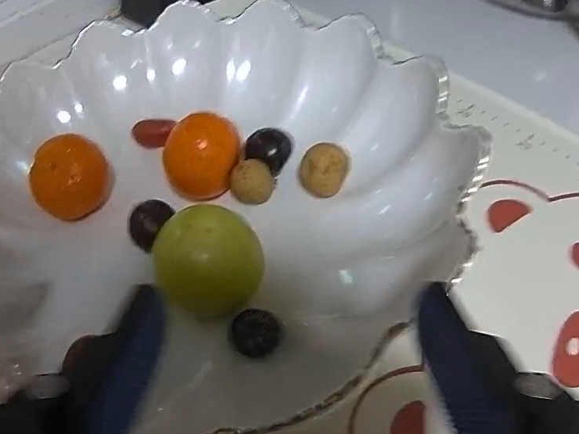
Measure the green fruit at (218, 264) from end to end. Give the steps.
True size ~ 4.7 cm
Endpoints: (156, 237), (259, 283)
Apparent size = sqrt((259 - 156)**2 + (283 - 237)**2) = 113 px
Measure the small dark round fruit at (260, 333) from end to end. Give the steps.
True size ~ 2.2 cm
Endpoints: (229, 333), (282, 333)
Apparent size = 282 - 229 = 53 px
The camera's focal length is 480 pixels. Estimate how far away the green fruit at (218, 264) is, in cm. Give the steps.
Depth = focal length * true size / apparent size = 480 * 4.7 / 113 = 20.0 cm
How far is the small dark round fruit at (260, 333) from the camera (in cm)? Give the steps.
Depth = focal length * true size / apparent size = 480 * 2.2 / 53 = 19.9 cm
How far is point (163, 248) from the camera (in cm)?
19.3
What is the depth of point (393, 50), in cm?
39.4
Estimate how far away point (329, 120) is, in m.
0.29
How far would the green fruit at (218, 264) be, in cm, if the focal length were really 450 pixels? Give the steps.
Depth = focal length * true size / apparent size = 450 * 4.7 / 113 = 18.7 cm
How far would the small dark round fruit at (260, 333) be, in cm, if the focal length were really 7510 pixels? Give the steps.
Depth = focal length * true size / apparent size = 7510 * 2.2 / 53 = 311.7 cm
